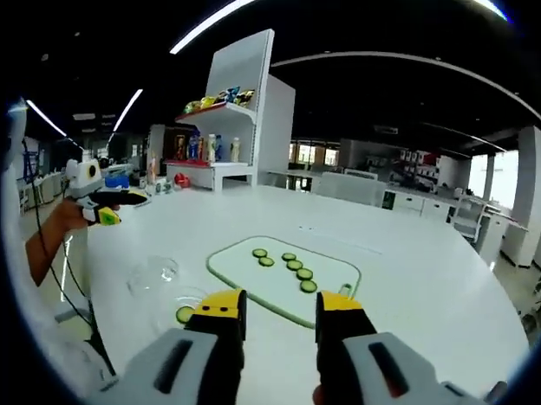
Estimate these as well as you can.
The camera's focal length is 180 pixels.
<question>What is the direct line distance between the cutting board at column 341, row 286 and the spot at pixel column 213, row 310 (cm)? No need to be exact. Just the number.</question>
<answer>28</answer>
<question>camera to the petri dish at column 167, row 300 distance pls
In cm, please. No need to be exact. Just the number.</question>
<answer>23</answer>
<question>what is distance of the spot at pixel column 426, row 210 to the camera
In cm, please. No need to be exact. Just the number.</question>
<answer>165</answer>
